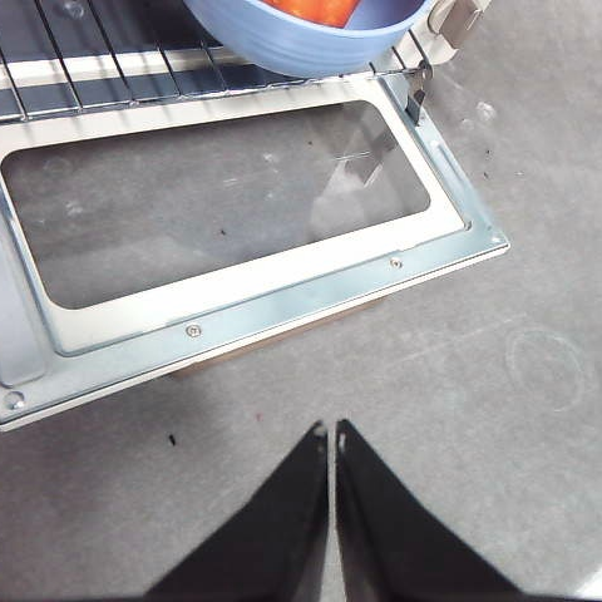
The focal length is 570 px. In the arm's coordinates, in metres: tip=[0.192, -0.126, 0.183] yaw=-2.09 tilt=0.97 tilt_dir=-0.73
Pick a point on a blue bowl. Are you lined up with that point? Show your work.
Blue bowl: at (289, 44)
Spot straight below the gripper: (227, 561)
Error right in the picture: about -0.010 m (measured in the arm's xy plane; from this camera angle, the point appears right of the landing spot)
Error up in the picture: about 0.191 m
Picture right, in the arm's axes = (cos(yaw), sin(yaw)) = (cos(-2.09), sin(-2.09)) = (-0.496, -0.868)
Picture up, in the arm's axes = (-sin(yaw), cos(yaw)) = (0.868, -0.496)
Move = error right * picture right + error up * picture up = -0.010 * (-0.496, -0.868) + 0.191 * (0.868, -0.496) = (0.171, -0.086) m
New position = tip + move = (0.192, -0.126) + (0.171, -0.086) = (0.363, -0.212) m
Length of the move = sqrt(0.171^2 + (-0.086)^2) = 0.191 m
Lined up (within 0.02 m)? 0.191 >= 0.02, so no
